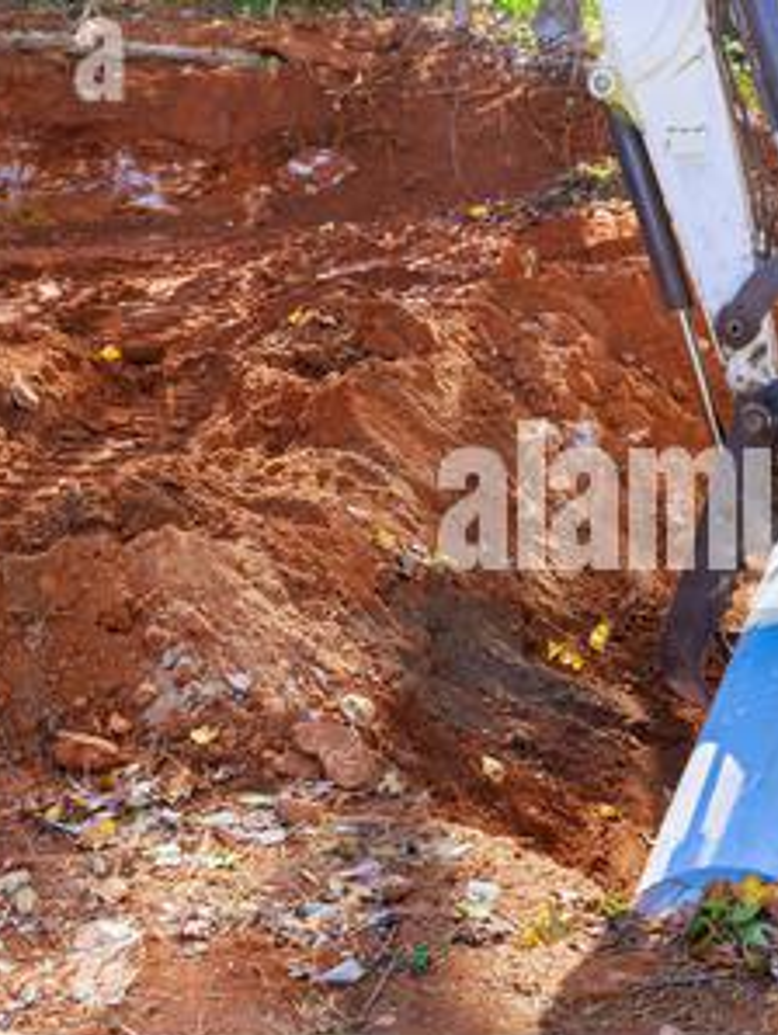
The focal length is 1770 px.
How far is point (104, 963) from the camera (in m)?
4.25
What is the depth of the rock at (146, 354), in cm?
860.2
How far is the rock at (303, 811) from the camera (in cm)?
505.5
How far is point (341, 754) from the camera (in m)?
5.40
